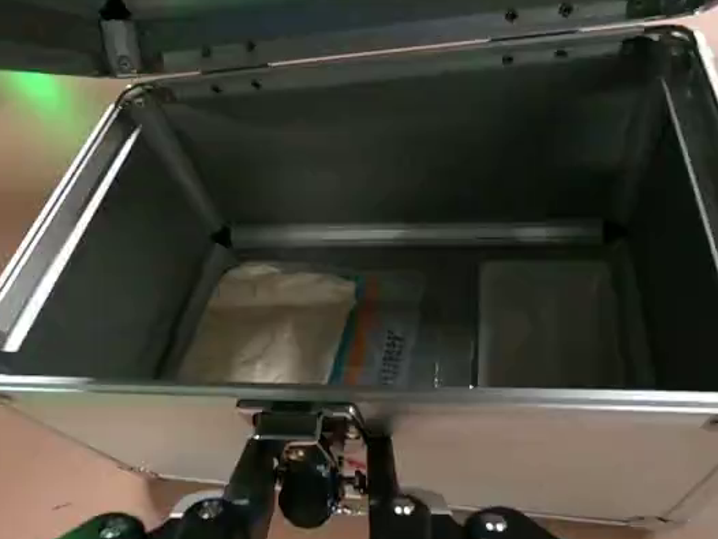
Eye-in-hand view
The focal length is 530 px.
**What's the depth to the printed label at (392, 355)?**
The camera sees the printed label at (392, 355) at a depth of 10.8 inches.

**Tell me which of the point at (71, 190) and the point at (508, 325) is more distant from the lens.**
Between the point at (71, 190) and the point at (508, 325), the more distant from the lens is the point at (508, 325).

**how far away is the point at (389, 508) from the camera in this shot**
The point at (389, 508) is at a depth of 4.3 inches.

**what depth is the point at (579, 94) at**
The point at (579, 94) is at a depth of 9.1 inches.

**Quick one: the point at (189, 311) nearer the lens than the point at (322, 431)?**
no

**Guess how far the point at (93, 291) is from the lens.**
From the lens, the point at (93, 291) is about 8.8 inches away.

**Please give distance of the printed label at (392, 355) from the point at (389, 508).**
Going straight from the printed label at (392, 355) to the point at (389, 508) covers 6.5 inches.

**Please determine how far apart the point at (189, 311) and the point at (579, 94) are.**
The 3D distance between the point at (189, 311) and the point at (579, 94) comes to 9.0 inches.

